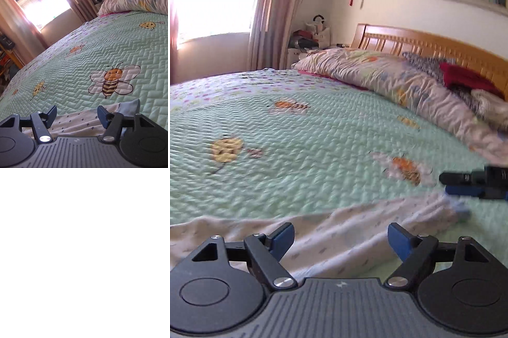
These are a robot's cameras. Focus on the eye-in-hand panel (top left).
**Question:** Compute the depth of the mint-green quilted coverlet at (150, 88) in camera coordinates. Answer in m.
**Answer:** 0.167 m

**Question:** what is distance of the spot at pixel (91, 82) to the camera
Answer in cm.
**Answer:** 28.1 cm

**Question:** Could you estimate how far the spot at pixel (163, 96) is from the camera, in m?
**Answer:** 0.139 m

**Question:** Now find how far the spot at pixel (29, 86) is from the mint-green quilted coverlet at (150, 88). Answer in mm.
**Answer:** 599 mm

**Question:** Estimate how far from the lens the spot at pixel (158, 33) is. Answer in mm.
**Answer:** 259 mm

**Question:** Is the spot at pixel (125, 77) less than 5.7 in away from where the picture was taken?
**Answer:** No

